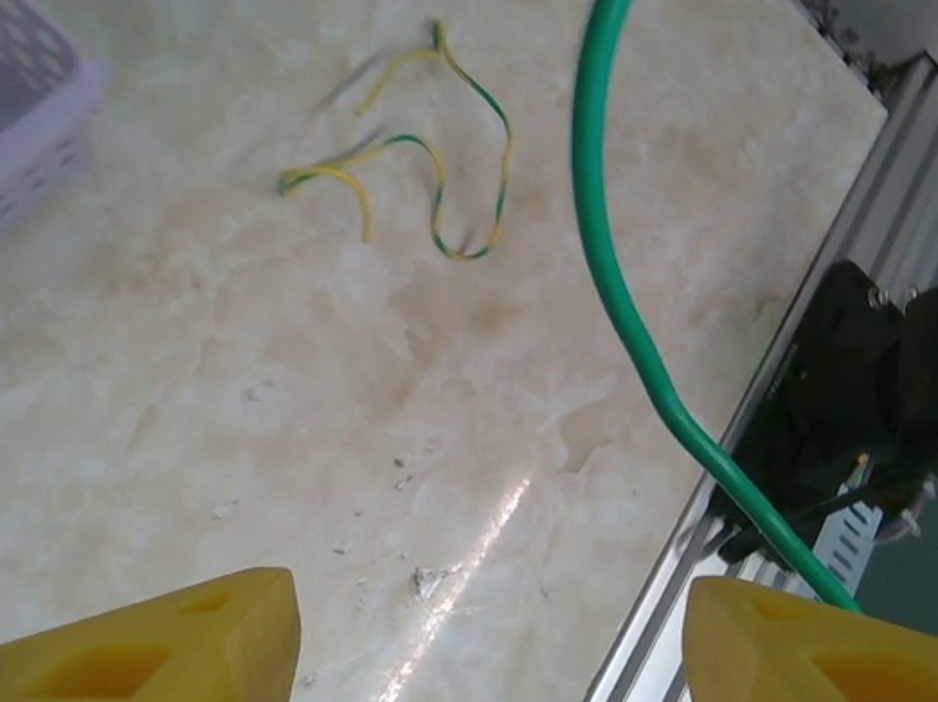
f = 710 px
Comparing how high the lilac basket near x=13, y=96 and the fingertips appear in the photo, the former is higher.
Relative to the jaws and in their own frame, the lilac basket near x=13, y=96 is 19.5 cm left, 4.0 cm up and 23.1 cm forward.
